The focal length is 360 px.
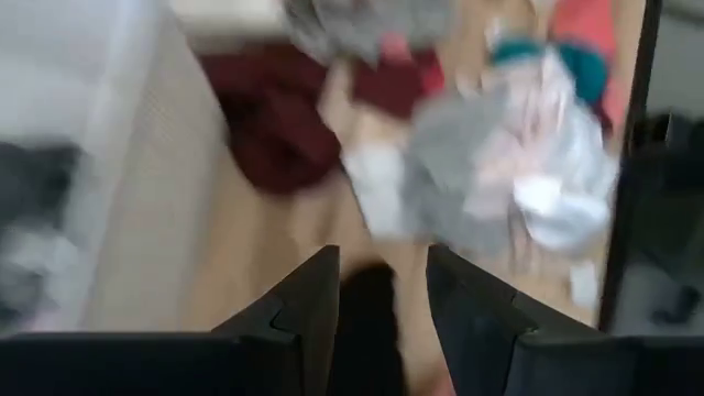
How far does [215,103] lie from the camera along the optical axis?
319 millimetres

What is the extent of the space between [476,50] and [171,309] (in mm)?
421

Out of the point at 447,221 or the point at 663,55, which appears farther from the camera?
the point at 663,55

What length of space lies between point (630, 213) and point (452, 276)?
0.456 m

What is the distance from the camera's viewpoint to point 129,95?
161mm

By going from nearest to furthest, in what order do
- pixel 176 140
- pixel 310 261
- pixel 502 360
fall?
pixel 502 360 → pixel 310 261 → pixel 176 140

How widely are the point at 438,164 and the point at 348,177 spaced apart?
0.096 metres

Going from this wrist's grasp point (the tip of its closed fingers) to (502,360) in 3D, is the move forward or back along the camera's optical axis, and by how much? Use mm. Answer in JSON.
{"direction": "back", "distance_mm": 46}

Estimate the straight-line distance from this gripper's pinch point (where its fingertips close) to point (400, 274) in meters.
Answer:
0.287

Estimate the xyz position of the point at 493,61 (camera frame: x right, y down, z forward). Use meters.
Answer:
(0.163, -0.165, 0.416)

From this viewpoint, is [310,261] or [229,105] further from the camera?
[229,105]

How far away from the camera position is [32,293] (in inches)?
11.09

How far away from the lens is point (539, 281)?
40.5 cm

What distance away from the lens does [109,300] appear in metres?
0.179

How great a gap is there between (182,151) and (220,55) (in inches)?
6.46

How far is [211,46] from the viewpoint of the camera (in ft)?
1.221

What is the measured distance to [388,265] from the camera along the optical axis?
1.266ft

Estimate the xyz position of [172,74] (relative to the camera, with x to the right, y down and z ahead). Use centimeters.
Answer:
(-10.6, -7.4, 20.6)

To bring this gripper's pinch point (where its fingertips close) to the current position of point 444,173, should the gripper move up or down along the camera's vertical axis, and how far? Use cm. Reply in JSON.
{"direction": "up", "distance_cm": 4.7}

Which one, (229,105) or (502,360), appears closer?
(502,360)

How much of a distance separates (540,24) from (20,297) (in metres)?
0.589

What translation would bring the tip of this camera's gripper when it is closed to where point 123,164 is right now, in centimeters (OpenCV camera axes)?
(-11.8, -3.6, 5.6)

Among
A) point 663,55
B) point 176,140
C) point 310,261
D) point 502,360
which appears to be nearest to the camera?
point 502,360

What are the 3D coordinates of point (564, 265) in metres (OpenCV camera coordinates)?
(0.244, 0.075, 0.410)

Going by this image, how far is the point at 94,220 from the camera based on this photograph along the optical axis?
5.97 inches

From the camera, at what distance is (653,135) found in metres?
0.393

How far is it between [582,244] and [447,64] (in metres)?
0.262
